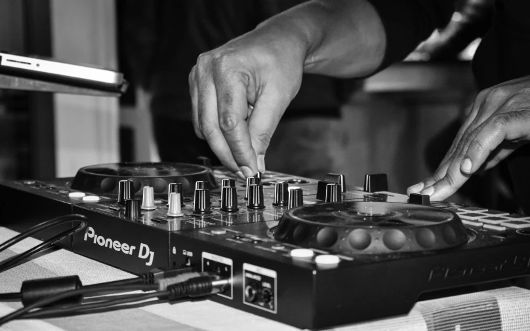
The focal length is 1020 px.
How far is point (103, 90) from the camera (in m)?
1.132
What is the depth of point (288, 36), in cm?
112.8
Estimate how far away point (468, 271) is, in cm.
77.9
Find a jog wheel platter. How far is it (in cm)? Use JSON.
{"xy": [371, 228], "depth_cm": 76.7}
